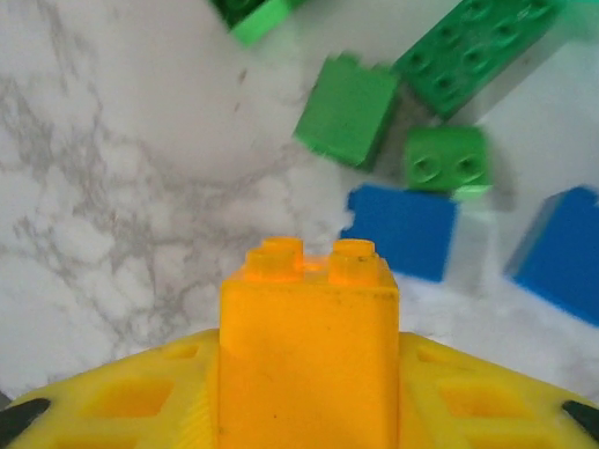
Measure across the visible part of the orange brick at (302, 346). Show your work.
Real size ≈ 3.2 cm
Edges: (217, 346), (398, 346)
Apparent size = 398 − 217 = 181 px
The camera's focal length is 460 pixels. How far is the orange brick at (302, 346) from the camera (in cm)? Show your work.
Depth = focal length × real size / apparent size = 460 × 3.2 / 181 = 8.1 cm
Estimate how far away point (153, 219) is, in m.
0.238
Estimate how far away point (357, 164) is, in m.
0.200
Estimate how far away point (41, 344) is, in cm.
24.5
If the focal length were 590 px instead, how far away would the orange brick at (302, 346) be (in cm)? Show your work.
Depth = focal length × real size / apparent size = 590 × 3.2 / 181 = 10.4 cm
